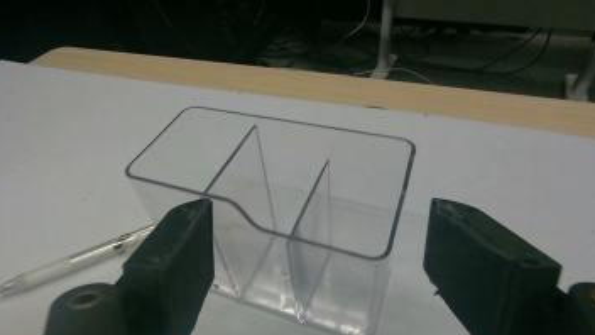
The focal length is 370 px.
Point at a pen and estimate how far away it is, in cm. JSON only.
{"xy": [124, 242], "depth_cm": 26.9}
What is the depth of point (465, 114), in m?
0.385
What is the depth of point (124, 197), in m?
0.316
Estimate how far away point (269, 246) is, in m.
0.169
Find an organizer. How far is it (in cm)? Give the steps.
Position in the image: (272, 170)
Edge pixels: (241, 301), (279, 119)
Size in the image = √((279 − 241)² + (301 − 119)²) = 186 px
Actual size ≈ 11.3 cm
Depth = focal length × actual size / size in the image = 370 × 11.3 / 186 = 22.5 cm
